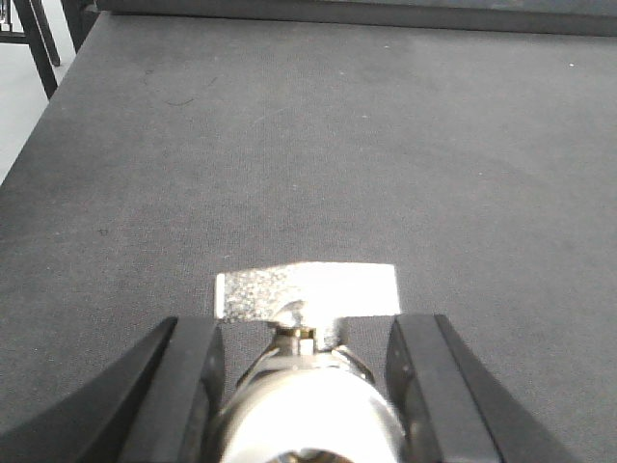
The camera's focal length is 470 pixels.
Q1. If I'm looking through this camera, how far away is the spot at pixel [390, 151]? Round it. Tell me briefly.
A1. The spot at pixel [390, 151] sits about 0.61 meters away.

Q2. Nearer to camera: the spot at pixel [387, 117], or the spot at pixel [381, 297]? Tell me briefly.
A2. The spot at pixel [381, 297] is in front.

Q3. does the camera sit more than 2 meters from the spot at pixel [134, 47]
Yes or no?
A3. no

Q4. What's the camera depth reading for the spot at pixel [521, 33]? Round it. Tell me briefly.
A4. Its depth is about 0.84 meters.

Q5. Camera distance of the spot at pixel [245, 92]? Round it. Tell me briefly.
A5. Maybe 0.69 meters.

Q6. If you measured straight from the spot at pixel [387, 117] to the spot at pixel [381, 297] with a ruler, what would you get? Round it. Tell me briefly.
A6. My estimate is 0.56 meters.

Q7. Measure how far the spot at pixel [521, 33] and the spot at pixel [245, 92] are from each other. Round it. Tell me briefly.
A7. Somewhere around 0.51 meters.

